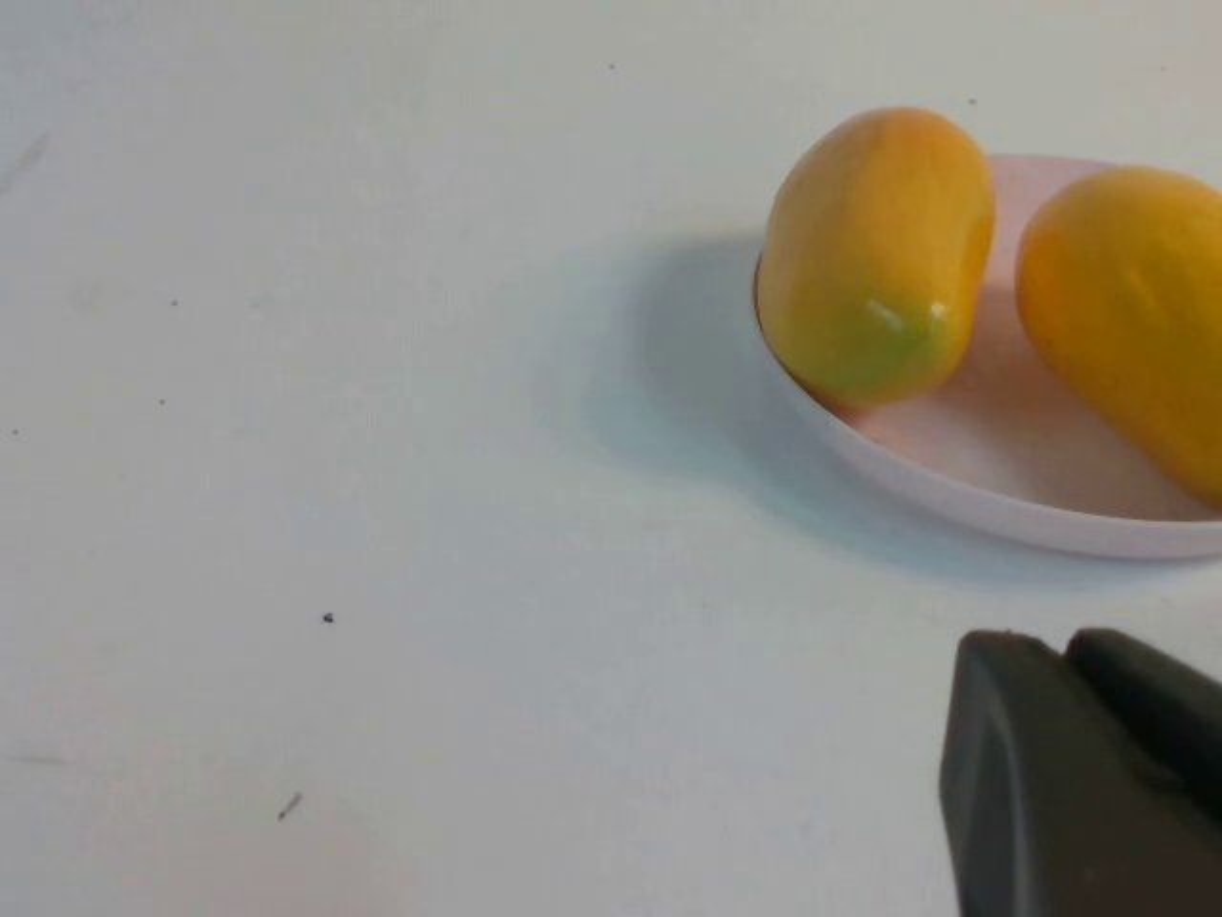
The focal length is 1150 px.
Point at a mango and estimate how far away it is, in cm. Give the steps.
Position in the image: (881, 220)
Opposite edges: (767, 231), (979, 280)
Size in the image = √((979 - 767)² + (280 - 231)²) = 218 px
Physical size ≈ 5.8 cm
Depth = focal length · physical size / size in the image = 1150 · 5.8 / 218 = 30.6 cm
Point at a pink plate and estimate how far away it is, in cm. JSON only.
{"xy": [999, 453], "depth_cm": 31.8}
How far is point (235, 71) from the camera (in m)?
0.529
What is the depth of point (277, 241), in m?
0.417
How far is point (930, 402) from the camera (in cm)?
33.4
